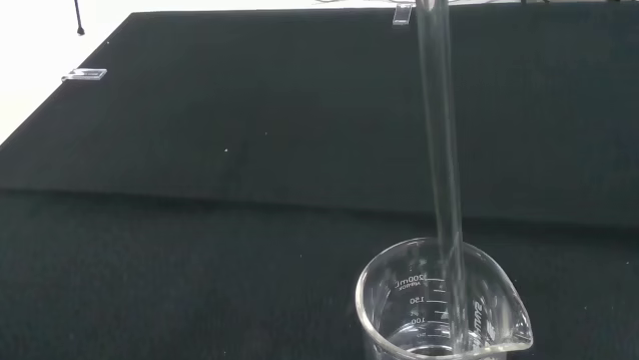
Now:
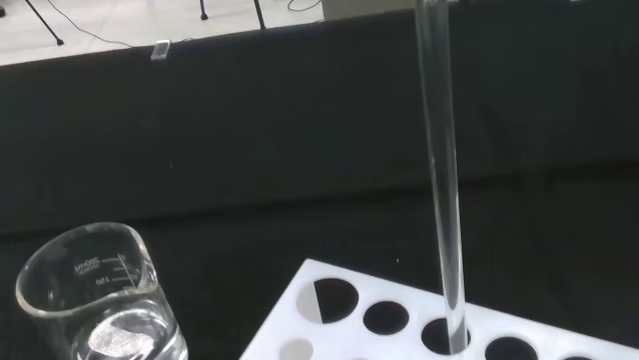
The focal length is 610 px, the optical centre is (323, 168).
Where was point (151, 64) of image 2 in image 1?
[394, 30]
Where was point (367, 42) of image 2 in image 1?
out of view
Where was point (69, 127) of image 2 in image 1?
[312, 91]
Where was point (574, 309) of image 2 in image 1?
out of view
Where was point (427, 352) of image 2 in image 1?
out of view
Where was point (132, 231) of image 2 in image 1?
[489, 259]
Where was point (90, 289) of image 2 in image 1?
[403, 307]
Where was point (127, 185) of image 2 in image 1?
[386, 169]
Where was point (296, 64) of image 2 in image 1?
[571, 51]
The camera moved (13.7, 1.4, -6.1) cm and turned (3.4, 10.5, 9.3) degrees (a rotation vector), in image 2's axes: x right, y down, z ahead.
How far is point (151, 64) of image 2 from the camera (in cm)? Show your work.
Same point in image 1: (394, 30)
Lens distortion: small
With the camera's turn undone = (394, 30) rotated by (-3.4, -10.5, -9.3) degrees = (262, 67)
Shift in x = 262 - 151 = 111 px
Pixels from centre = 262 - 323 = -61 px
Depth = (focal length * move right - pixels from centre * move ahead) / shift = (610 * 13.7 - (-61) * (-6.1)) / 111 = (8357 - 372.1) / 111 = 7984.9 / 111 = 71.9 cm
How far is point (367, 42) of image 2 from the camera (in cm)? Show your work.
Same point in image 1: out of view, so can't triangulate
Estimated depth ~ 70.8 cm
